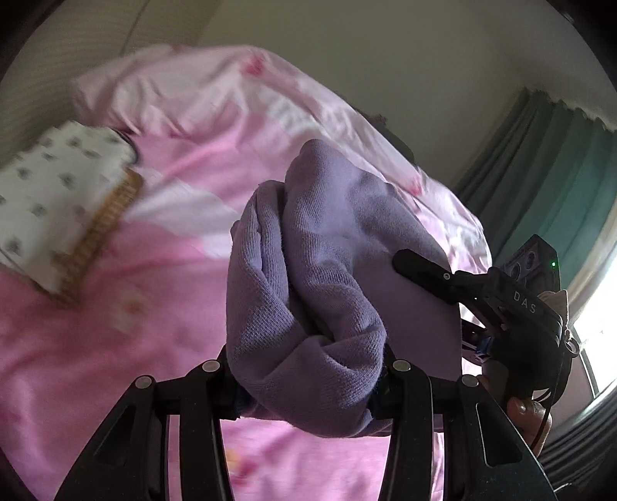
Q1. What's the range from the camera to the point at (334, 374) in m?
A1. 0.066 m

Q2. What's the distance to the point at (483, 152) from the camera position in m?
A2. 1.778 m

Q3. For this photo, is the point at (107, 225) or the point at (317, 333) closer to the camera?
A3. the point at (317, 333)

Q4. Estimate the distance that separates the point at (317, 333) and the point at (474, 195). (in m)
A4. 2.443 m

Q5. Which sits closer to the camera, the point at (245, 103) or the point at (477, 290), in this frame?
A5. the point at (477, 290)

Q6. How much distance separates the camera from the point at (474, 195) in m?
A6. 1.792 m

